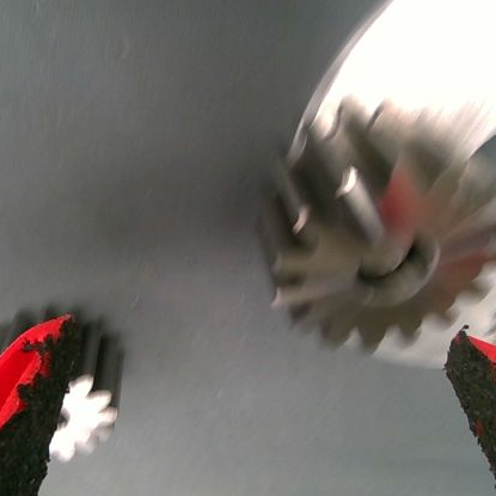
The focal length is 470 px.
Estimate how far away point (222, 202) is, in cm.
13.2
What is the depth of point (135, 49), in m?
0.11
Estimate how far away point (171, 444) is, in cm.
19.5
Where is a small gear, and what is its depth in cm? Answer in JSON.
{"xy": [383, 225], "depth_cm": 9.7}
